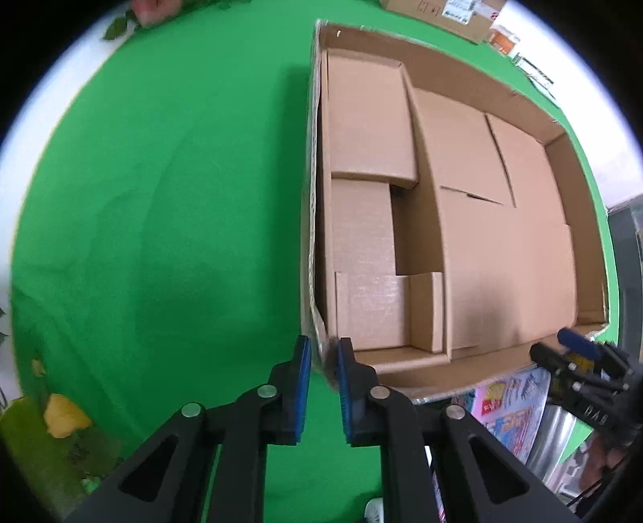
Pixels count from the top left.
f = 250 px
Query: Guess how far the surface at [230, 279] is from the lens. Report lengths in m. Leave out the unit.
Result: 0.186
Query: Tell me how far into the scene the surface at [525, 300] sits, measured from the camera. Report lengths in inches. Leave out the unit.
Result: 8.0
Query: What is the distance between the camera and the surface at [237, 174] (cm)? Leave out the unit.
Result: 19.9
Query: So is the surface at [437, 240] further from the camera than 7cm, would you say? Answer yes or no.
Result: yes
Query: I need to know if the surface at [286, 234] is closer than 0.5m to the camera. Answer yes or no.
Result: yes
